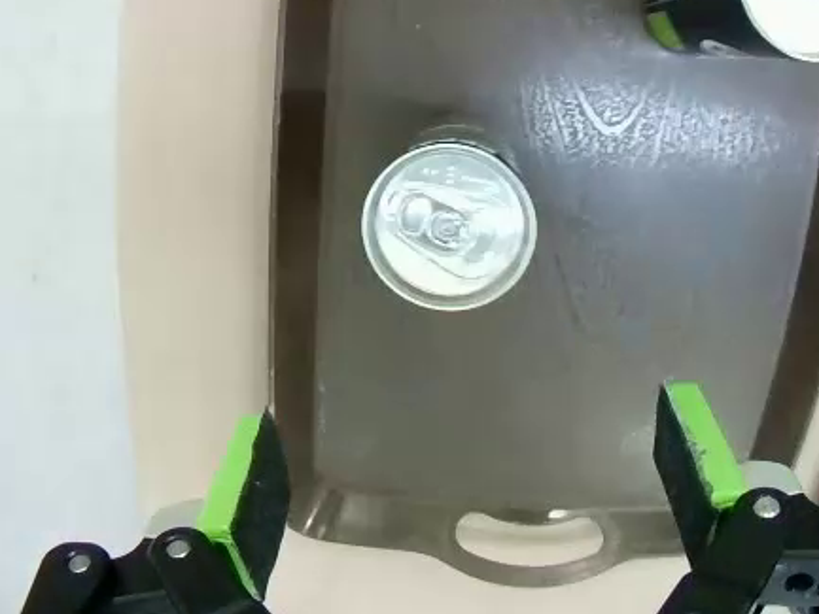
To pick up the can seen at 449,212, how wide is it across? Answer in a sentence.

I'd say 52 millimetres.

